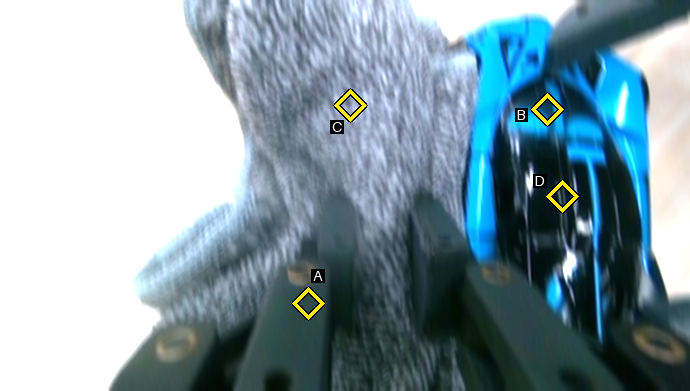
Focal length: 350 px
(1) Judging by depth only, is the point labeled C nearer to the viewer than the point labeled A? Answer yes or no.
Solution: no
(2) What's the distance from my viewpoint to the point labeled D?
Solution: 102 mm or so.
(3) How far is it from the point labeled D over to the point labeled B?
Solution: I'd say 31 mm.
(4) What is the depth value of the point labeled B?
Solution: Close to 115 mm.
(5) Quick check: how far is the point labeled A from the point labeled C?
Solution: Looks like 45 mm.
